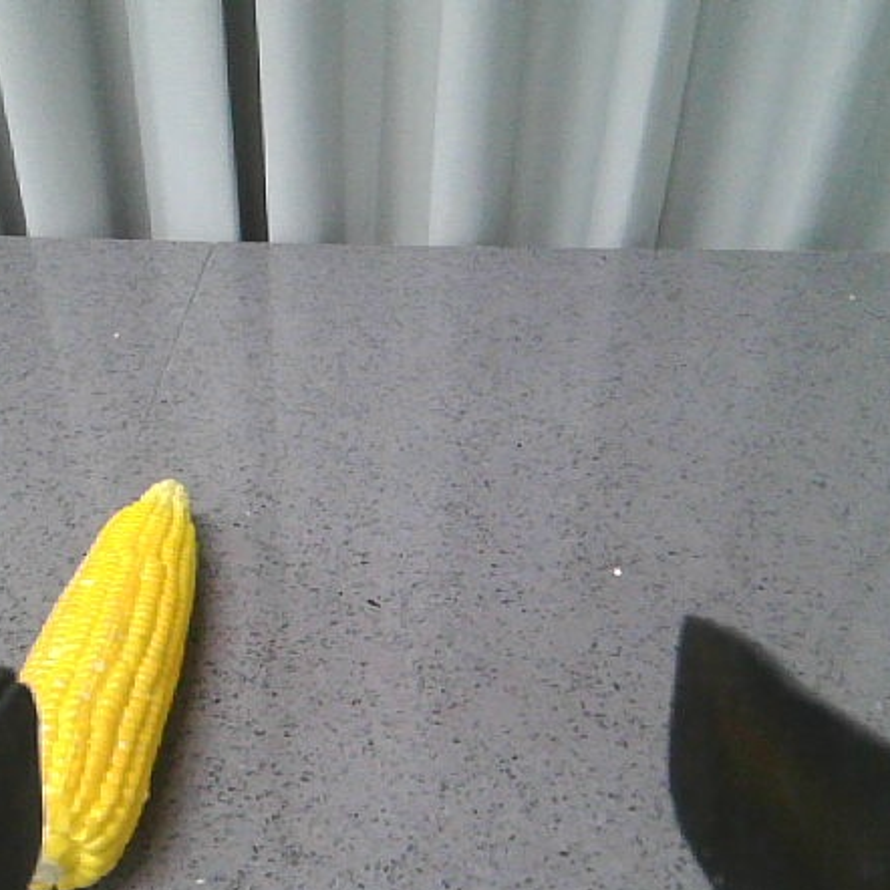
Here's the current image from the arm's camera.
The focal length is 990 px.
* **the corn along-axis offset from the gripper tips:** 179 millimeters
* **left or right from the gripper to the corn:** left
